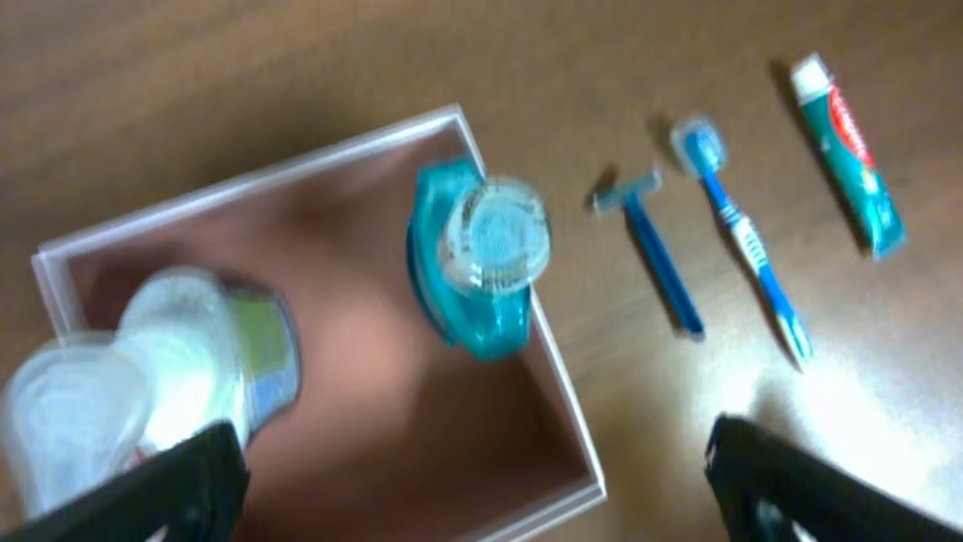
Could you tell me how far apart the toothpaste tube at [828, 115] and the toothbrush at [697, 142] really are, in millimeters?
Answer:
104
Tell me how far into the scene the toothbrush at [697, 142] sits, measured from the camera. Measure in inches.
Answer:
12.6
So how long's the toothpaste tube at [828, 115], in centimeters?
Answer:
15.1
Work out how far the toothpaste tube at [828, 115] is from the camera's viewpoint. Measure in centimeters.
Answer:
33.8
